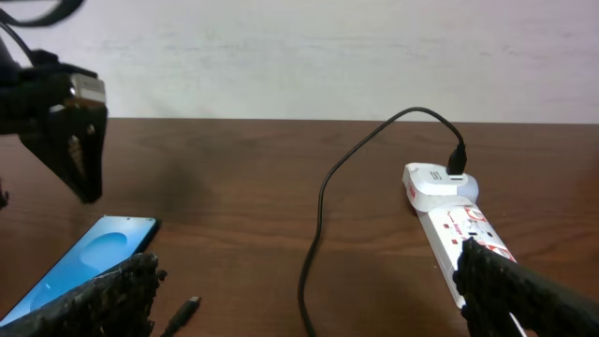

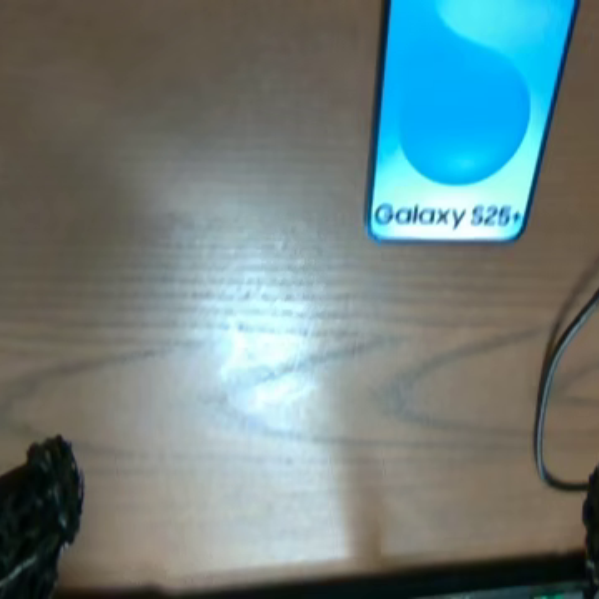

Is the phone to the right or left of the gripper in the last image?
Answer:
right
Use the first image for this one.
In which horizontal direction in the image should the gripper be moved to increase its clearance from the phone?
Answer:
right
